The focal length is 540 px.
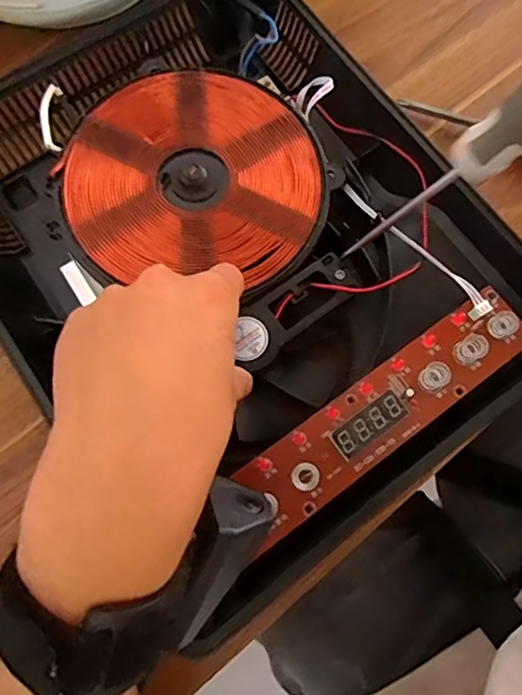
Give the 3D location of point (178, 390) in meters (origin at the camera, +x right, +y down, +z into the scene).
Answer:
(-0.028, 0.014, 0.189)

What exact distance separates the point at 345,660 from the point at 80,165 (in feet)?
1.386

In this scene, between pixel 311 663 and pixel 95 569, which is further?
pixel 311 663

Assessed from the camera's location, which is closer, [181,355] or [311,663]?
[181,355]

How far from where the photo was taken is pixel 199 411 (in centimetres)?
19.2

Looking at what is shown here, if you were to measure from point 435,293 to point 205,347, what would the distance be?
167mm

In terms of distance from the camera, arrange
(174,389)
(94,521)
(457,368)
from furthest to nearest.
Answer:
(457,368), (174,389), (94,521)

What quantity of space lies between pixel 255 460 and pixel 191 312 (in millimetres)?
107

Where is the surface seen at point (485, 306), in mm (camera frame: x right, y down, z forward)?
(126, -23, 293)

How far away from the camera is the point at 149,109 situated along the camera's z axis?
0.326 meters

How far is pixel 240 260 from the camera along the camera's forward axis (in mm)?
312

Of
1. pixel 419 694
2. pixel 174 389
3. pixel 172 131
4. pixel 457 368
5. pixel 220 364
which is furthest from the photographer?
pixel 419 694

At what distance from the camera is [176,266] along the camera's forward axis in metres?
0.307

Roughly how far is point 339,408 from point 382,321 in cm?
6.4

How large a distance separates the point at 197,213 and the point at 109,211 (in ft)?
0.163

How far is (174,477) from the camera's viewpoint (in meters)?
0.177

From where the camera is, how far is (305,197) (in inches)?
12.50

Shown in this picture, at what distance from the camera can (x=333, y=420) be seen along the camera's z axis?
0.286 meters

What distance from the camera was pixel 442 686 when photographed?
1.441ft

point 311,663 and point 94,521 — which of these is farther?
point 311,663

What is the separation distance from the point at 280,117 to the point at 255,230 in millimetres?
78

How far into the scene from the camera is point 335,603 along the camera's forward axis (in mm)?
461

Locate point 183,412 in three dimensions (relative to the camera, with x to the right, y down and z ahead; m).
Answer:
(-0.025, 0.021, 0.187)
